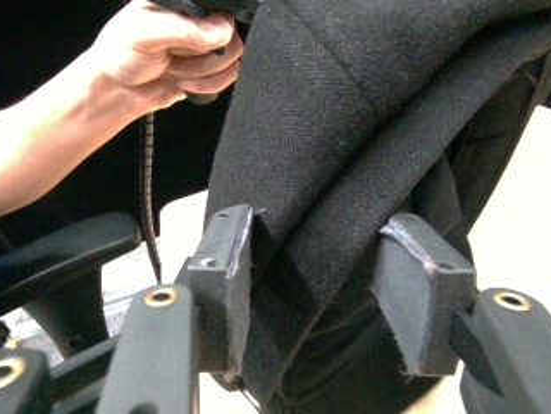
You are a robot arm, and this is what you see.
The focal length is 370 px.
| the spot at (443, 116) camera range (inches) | 4 |
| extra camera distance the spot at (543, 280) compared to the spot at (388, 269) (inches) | 9 |
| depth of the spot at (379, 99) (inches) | 3 |
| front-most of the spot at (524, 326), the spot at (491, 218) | spot at (524, 326) |
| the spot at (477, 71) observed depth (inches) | 4 |
